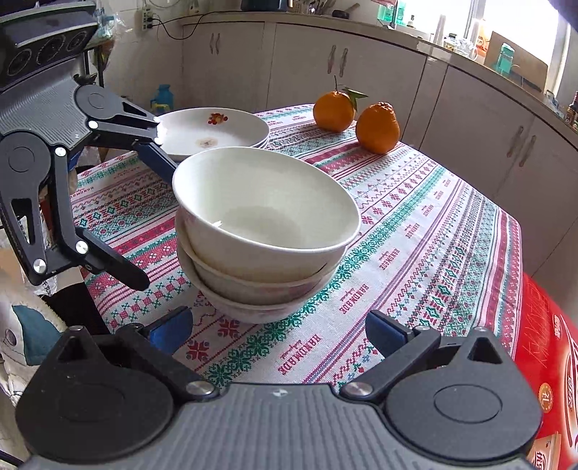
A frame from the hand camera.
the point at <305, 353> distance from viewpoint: 18 centimetres
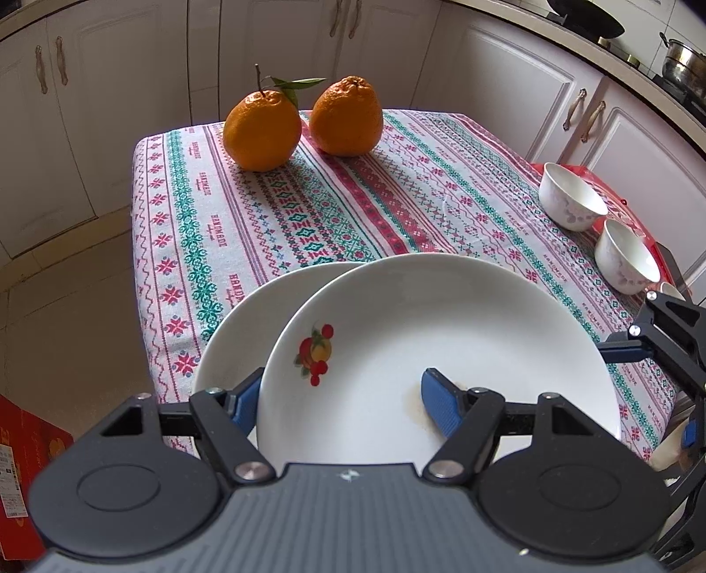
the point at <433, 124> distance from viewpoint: 47 centimetres
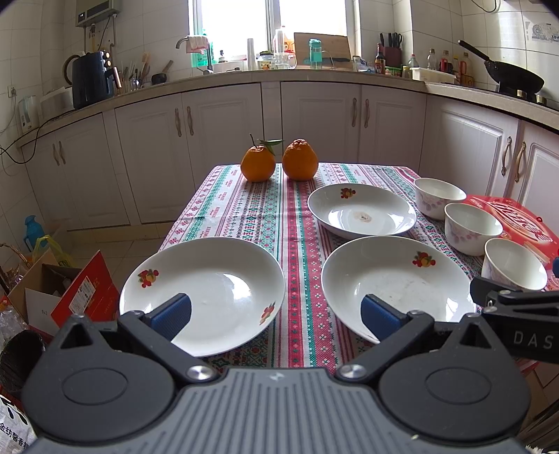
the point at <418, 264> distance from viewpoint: 30 centimetres
